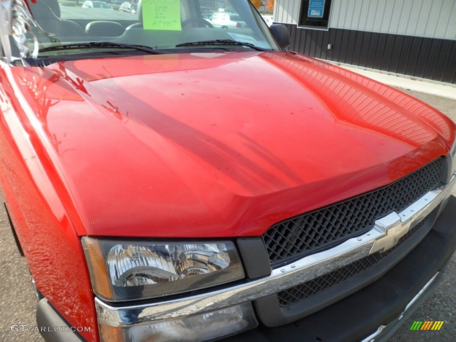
Operator: What's the distance from my viewpoint to the black mesh grille at (347, 217)? Use centimeters. Just the number.
Robot: 187
Operator: So which is further, the point at (55, 13) or the clear headlight lens at (158, 266)?
Robot: point at (55, 13)
Operator: The windshield wiper blade at (100, 46) — depth? Use centimeters. Just the number.
Robot: 261
